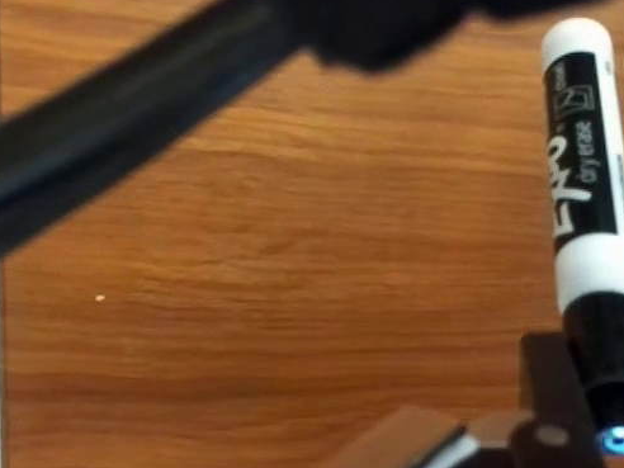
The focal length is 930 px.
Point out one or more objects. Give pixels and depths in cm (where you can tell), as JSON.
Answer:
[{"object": "marker", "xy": [587, 149], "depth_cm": 18.4}, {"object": "dark cable", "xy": [67, 135]}]

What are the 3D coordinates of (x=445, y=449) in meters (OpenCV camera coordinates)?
(0.017, 0.028, 0.118)

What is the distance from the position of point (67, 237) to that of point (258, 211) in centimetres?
6.6

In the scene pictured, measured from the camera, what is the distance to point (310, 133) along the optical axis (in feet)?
1.087

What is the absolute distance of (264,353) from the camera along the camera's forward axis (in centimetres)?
34.3

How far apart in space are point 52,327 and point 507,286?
0.163 meters

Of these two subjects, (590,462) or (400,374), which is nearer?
(590,462)

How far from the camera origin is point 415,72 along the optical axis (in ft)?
1.072

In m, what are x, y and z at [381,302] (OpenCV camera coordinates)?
(0.025, 0.025, 0.338)

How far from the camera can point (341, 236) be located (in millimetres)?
335

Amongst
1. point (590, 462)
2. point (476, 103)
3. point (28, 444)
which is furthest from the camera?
point (28, 444)

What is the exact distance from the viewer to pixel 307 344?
342 mm

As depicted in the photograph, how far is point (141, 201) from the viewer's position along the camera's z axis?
33.7 centimetres

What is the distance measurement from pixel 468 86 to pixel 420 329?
89 millimetres

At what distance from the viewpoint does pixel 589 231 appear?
171mm

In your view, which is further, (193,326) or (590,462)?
(193,326)

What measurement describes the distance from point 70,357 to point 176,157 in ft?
0.268

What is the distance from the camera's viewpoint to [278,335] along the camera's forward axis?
34.2 cm
